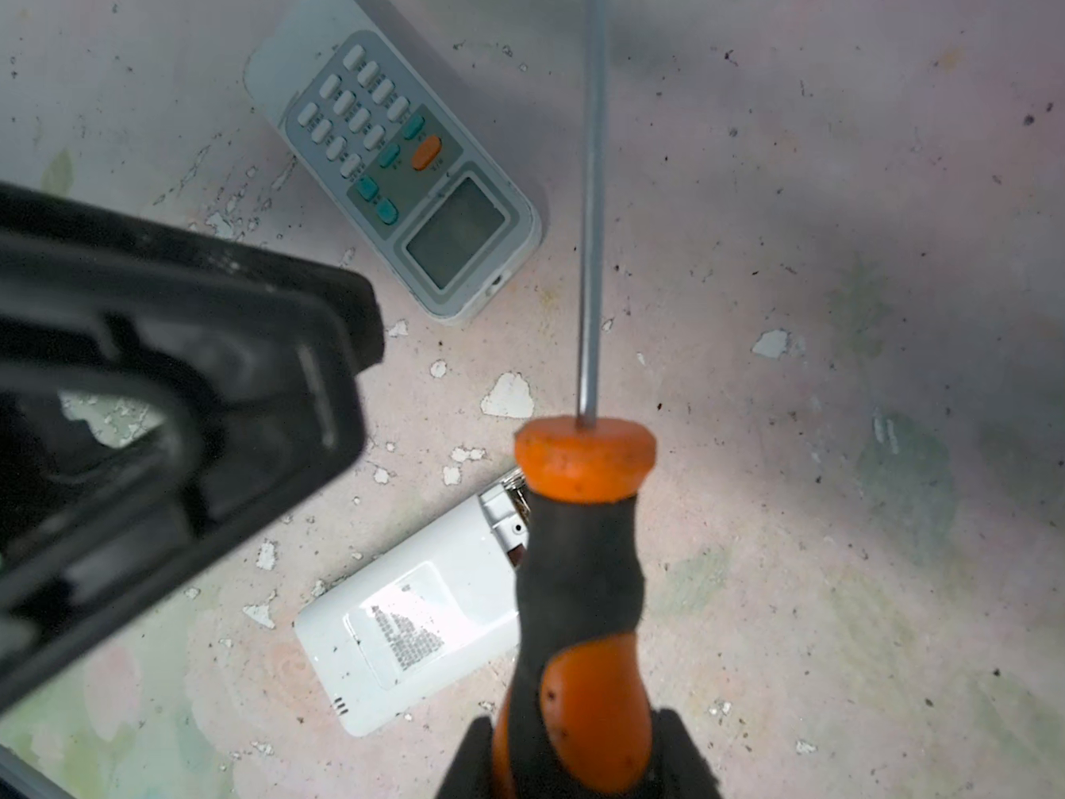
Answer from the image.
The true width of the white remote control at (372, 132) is 0.05m.
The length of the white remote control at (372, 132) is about 0.13m.
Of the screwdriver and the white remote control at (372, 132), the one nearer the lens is the screwdriver.
